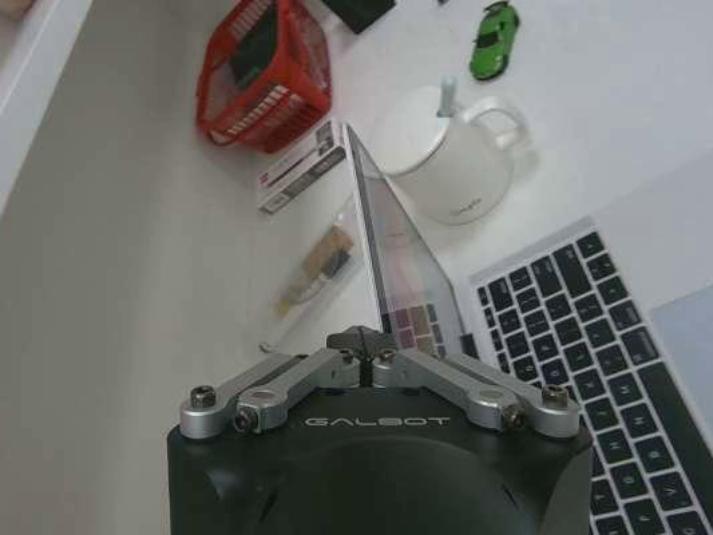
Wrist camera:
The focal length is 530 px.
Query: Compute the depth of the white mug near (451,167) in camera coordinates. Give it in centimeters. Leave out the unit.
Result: 41.5
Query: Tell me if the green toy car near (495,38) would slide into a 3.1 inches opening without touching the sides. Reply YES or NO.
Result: YES
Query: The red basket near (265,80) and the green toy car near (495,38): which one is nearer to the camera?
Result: green toy car
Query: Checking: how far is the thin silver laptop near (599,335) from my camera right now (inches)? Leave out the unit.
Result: 13.6
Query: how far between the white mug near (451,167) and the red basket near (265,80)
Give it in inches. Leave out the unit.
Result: 12.3
